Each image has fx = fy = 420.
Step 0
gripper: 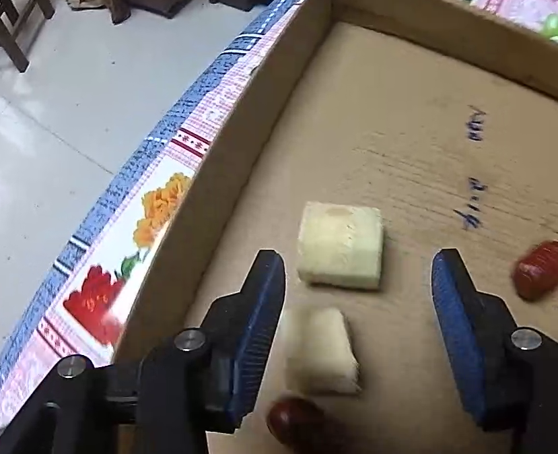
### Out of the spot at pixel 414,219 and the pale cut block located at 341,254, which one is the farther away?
the spot at pixel 414,219

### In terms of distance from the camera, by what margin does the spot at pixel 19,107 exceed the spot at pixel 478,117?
approx. 104.5 centimeters

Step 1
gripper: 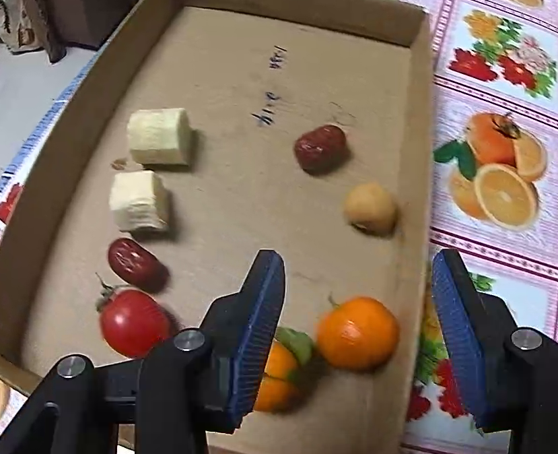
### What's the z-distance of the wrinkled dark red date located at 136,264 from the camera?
approx. 20.4 centimeters

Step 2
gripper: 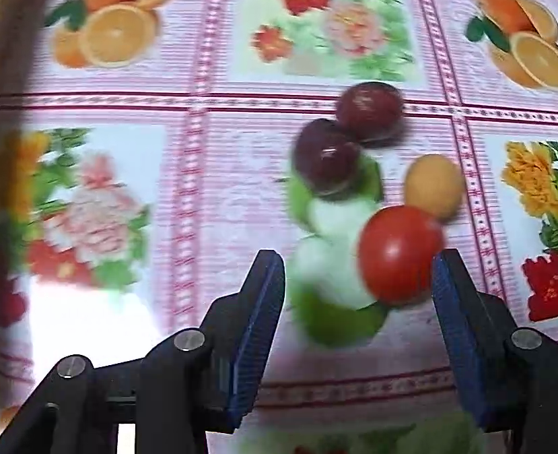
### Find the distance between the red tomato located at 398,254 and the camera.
approx. 13.5 centimeters

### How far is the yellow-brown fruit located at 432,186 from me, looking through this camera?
approx. 15.0 centimeters

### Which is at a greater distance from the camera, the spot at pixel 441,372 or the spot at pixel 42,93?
the spot at pixel 42,93

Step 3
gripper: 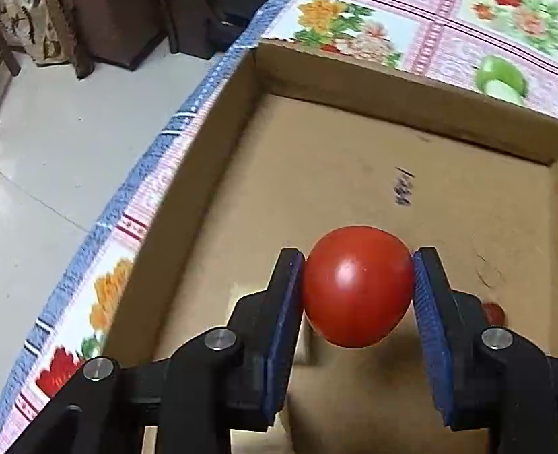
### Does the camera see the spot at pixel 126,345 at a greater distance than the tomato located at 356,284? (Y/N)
Y

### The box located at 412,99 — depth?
approx. 21.8 centimeters

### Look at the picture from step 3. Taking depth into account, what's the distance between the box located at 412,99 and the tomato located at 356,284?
approx. 15.3 centimeters

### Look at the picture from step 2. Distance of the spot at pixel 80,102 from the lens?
approx. 17.8 centimeters

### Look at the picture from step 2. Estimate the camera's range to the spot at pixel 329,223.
approx. 16.5 centimeters

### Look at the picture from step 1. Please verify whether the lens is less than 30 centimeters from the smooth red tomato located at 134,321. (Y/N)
Y

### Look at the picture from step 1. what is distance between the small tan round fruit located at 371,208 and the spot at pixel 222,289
approx. 8.8 centimeters

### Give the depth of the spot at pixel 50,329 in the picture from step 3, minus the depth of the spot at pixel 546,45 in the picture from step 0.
2.7 centimeters

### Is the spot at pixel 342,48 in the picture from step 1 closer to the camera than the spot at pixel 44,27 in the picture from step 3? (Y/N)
Y

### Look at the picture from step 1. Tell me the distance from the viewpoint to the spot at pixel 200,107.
approx. 26.2 centimeters

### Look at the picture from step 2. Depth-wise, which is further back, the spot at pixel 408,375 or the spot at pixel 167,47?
the spot at pixel 167,47

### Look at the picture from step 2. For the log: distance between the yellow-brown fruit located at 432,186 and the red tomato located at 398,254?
approx. 3.4 centimeters

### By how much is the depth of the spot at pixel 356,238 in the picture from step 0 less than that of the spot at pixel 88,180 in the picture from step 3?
102.7 centimeters

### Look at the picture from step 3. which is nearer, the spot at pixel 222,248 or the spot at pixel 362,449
the spot at pixel 362,449

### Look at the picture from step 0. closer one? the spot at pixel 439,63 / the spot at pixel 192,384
the spot at pixel 192,384

